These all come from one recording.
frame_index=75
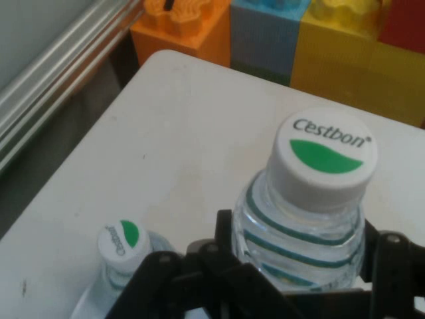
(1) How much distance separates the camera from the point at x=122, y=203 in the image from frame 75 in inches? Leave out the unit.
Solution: 19.4
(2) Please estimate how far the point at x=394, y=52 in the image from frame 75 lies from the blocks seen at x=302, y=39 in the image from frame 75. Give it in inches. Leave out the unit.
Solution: 7.3
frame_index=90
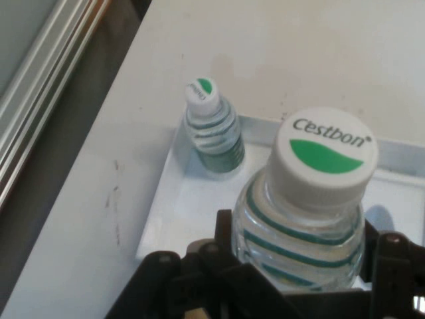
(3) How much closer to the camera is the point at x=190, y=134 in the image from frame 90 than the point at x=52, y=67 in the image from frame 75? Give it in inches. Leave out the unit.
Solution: 9.5
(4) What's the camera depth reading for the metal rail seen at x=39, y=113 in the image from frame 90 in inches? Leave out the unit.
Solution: 26.8
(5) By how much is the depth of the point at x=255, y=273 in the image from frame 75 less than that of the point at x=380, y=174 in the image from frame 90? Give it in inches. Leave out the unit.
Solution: 13.1
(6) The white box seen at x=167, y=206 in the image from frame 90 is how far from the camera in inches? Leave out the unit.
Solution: 19.7
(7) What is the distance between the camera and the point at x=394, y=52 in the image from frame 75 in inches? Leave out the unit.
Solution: 30.0
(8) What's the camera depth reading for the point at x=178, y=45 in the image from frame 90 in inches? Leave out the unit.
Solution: 25.2
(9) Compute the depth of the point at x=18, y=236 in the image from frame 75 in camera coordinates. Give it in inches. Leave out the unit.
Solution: 18.7
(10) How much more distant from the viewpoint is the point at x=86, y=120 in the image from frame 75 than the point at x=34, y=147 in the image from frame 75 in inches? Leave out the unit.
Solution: 6.2
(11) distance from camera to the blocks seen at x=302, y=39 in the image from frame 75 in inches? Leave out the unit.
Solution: 33.5
